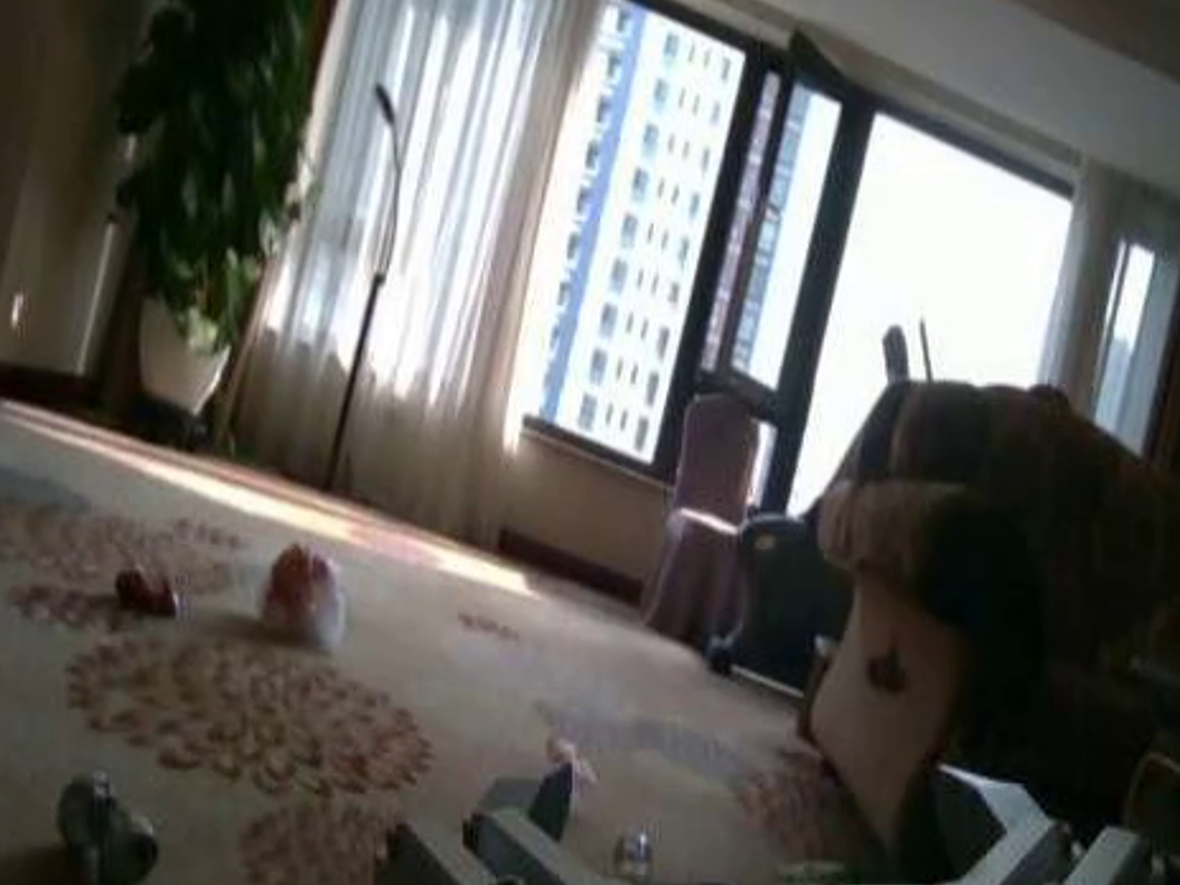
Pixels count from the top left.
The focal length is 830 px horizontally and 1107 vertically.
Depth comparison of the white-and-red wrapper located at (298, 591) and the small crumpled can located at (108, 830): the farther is the white-and-red wrapper.
